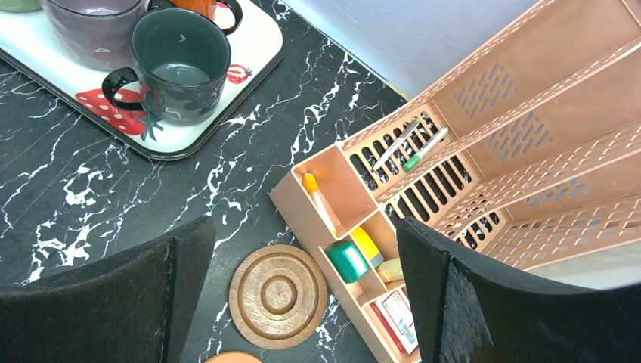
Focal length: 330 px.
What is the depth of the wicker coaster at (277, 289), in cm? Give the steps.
Physical size ≈ 10.7 cm
Edges: (229, 297), (326, 297)
Size in the image = 326 − 229 = 97 px
Distance from the camera = focal length × physical size ÷ size in the image = 330 × 10.7 ÷ 97 = 36.4 cm
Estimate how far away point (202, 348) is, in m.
0.320
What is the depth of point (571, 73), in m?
0.376
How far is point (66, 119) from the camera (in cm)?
33.3
